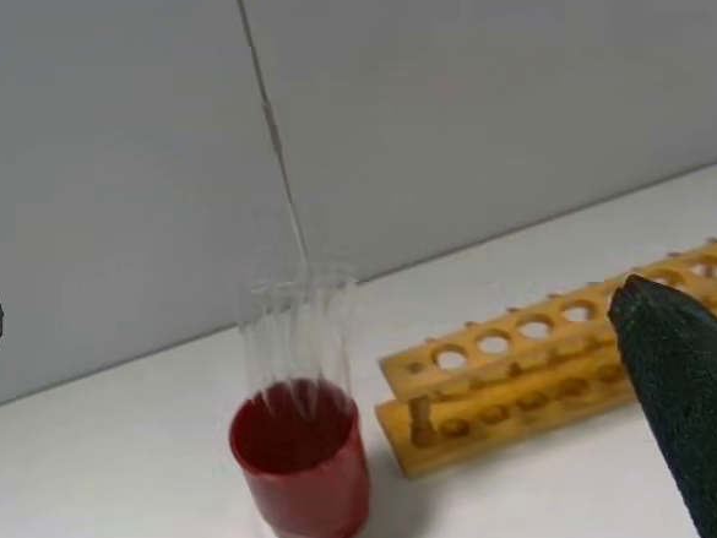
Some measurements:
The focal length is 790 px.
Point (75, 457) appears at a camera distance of 607 mm.
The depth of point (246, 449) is 495 mm.
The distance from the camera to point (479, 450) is 551 mm.
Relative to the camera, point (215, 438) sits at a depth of 602 mm.
